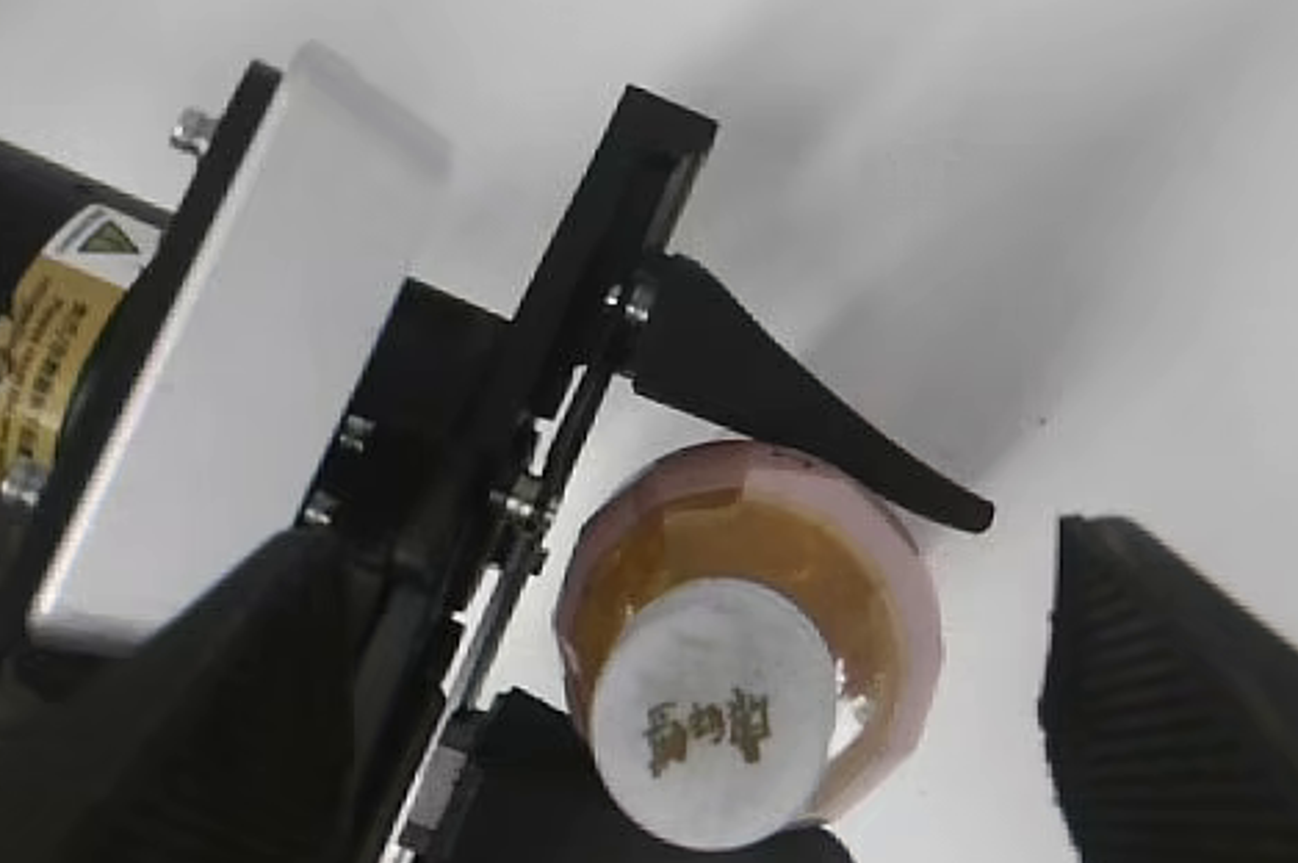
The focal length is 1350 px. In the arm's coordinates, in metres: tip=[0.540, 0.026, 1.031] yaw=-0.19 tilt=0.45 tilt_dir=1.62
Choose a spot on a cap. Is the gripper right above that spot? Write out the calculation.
Cap: at (715, 709)
Spot straight below the gripper: (754, 517)
Offset right in the picture ≈ -0.002 m
Offset up in the picture ≈ -0.018 m
Picture right, in the arm's axes = (cos(yaw), sin(yaw)) = (cos(-0.19), sin(-0.19)) = (0.982, -0.189)
Picture up, in the arm's axes = (-sin(yaw), cos(yaw)) = (0.189, 0.982)
Move = offset right × picture right + offset up × picture up = -0.002 × (0.982, -0.189) + (-0.018) × (0.189, 0.982) = (-0.005, -0.017) m
Goal = tip + move = (0.540, 0.026) + (-0.005, -0.017) = (0.535, 0.009) m
Length of the move = √((-0.005)² + (-0.017)²) = 0.018 m
Lined up (within 0.02 m)? 0.018 < 0.02, so yes
